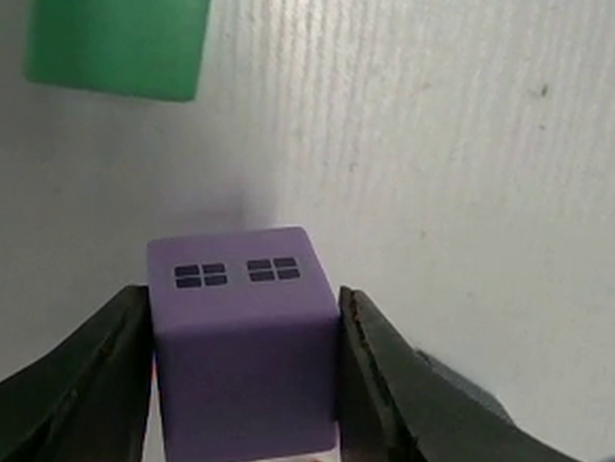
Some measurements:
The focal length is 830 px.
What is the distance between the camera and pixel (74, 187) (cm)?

17.4

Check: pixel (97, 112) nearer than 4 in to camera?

No

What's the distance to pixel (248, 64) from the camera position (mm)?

172

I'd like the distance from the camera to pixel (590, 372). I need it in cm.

21.9

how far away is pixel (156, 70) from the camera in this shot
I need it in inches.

5.5

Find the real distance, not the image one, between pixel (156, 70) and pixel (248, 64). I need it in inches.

1.4

